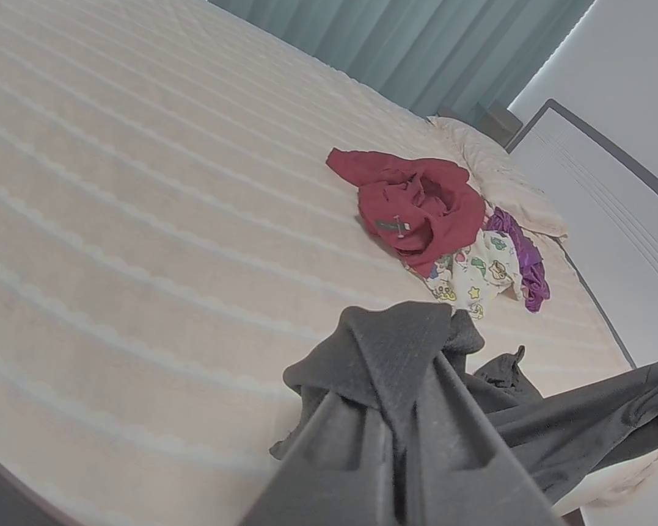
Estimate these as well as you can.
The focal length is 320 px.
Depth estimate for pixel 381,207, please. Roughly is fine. 52 cm
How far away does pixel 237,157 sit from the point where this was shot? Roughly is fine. 53 cm
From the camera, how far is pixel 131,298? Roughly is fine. 32 cm
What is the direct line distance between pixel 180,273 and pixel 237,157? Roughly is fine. 26 cm
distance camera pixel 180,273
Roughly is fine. 36 cm
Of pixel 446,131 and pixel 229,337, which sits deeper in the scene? pixel 446,131
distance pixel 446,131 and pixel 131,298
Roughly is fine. 131 cm
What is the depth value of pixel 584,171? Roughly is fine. 94 cm
